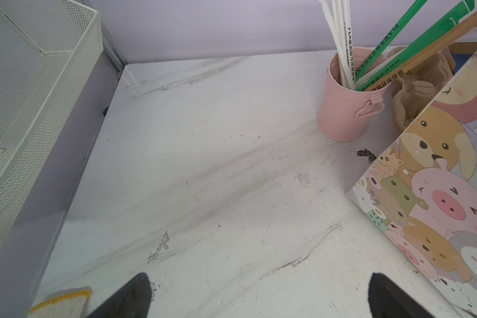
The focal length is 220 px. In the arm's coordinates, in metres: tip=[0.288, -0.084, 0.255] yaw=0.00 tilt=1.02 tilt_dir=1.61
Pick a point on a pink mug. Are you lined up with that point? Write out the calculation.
Pink mug: pixel (346, 106)
Spot straight below the gripper: (271, 302)
Offset right in the picture ≈ 0.126 m
Offset up in the picture ≈ 0.238 m
Picture right, in the arm's axes = (cos(yaw), sin(yaw)) = (cos(0.00), sin(0.00)) = (1.000, 0.000)
Picture up, in the arm's axes = (-sin(yaw), cos(yaw)) = (0.000, 1.000)
Move = offset right · picture right + offset up · picture up = 0.126 · (1.000, 0.000) + 0.238 · (0.000, 1.000) = (0.126, 0.238) m
Goal = tip + move = (0.288, -0.084) + (0.126, 0.238) = (0.414, 0.154) m
Distance to move = √(0.126² + 0.238²) = 0.269 m
Lined up (within 0.02 m)? 0.269 ≥ 0.02, so no
